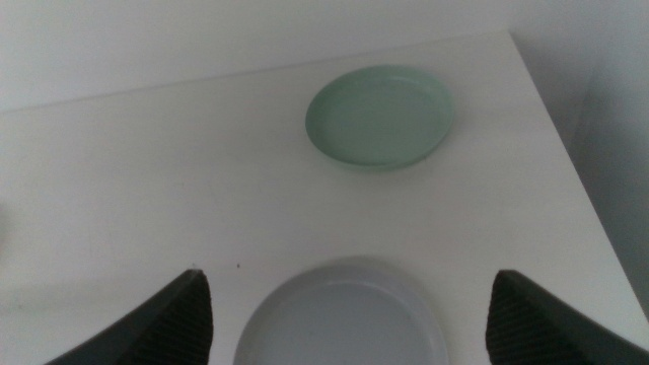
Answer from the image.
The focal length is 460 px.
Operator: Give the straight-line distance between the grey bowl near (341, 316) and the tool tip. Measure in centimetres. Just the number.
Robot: 31.3
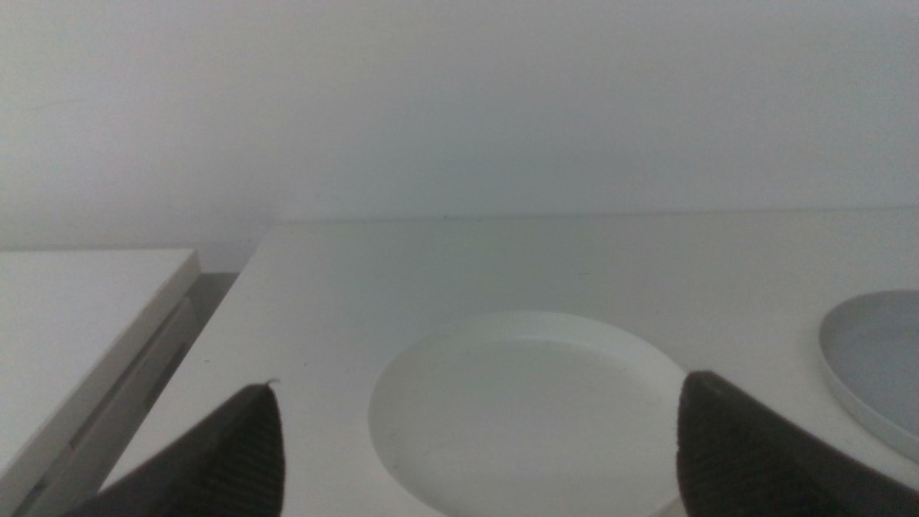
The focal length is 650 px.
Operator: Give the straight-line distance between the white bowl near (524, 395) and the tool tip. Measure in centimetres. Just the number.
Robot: 27.8
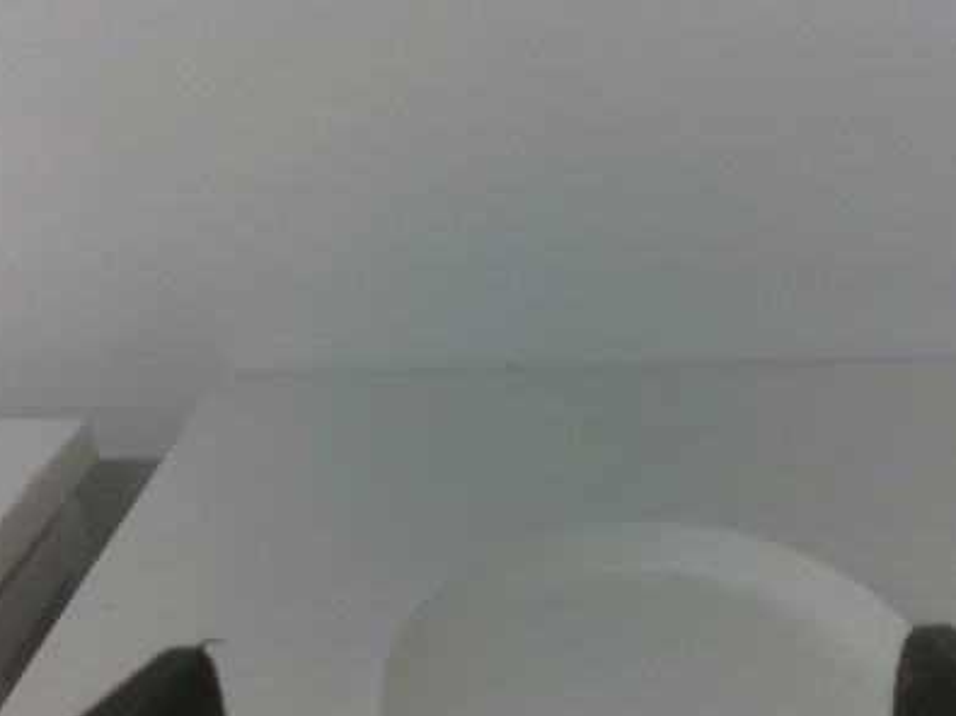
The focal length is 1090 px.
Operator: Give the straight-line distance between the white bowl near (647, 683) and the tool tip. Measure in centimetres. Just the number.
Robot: 27.2
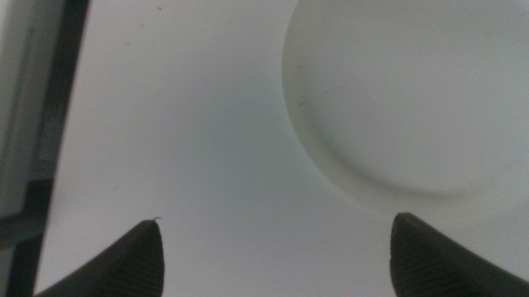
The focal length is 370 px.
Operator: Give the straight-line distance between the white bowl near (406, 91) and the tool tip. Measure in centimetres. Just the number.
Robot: 16.3
